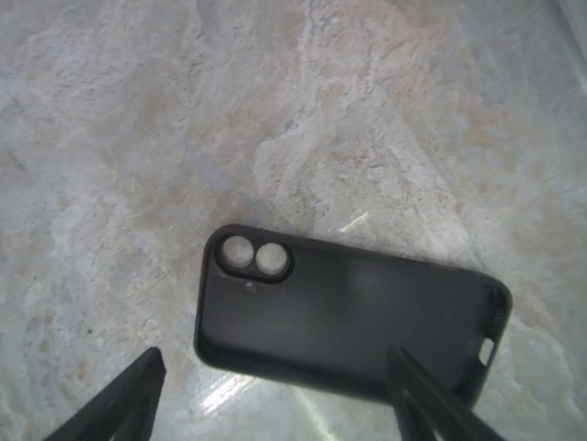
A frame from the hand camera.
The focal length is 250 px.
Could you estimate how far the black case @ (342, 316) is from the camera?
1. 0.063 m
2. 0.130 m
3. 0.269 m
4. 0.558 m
2.
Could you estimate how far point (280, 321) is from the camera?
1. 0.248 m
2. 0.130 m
2.
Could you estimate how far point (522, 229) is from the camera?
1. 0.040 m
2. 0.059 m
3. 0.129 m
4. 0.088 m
3.
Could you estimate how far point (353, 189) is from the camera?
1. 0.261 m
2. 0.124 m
2.
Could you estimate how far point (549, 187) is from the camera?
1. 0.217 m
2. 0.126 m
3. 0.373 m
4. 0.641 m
2.
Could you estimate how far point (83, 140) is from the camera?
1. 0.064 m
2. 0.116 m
2.
